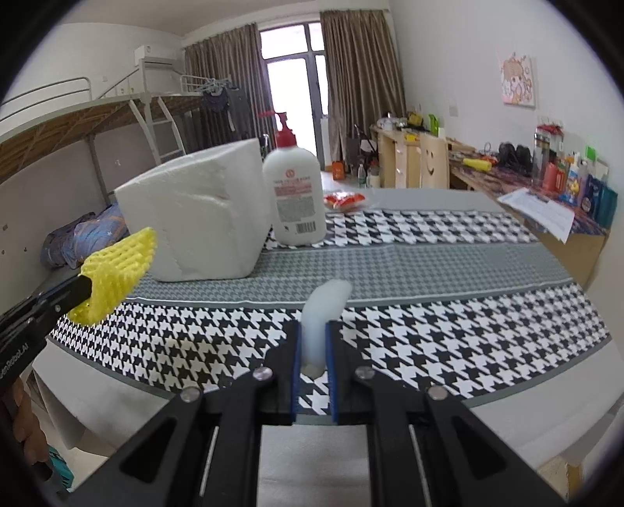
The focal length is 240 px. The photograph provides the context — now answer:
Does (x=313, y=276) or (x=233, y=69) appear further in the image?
(x=233, y=69)

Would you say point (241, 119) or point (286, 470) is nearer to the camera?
point (286, 470)

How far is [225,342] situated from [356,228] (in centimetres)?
26.9

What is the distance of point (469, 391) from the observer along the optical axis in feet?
0.478

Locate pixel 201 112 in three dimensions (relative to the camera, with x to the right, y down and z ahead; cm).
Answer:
(-185.3, -255.7, 307.2)

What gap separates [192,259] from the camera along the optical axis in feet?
0.953

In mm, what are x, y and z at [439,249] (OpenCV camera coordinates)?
(185, -24, 315)

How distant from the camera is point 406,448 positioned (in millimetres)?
41

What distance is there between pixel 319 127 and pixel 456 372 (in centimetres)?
385.5

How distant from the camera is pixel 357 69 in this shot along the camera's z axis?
2.560 m

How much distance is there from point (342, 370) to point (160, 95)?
2.434 metres

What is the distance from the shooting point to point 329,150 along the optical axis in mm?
3417

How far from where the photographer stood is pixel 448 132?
1683mm

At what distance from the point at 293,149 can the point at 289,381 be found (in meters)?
0.283

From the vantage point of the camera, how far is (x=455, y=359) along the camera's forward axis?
0.175m

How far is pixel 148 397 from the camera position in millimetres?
165

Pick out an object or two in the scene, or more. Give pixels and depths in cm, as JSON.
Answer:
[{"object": "houndstooth tablecloth", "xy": [449, 312], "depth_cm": 22.0}, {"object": "red snack packet", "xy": [345, 201], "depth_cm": 43.2}, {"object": "white foam box", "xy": [199, 218], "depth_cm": 25.4}, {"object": "white foam strip", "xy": [324, 312], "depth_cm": 13.5}, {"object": "white pump bottle", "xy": [295, 195], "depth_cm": 31.3}]
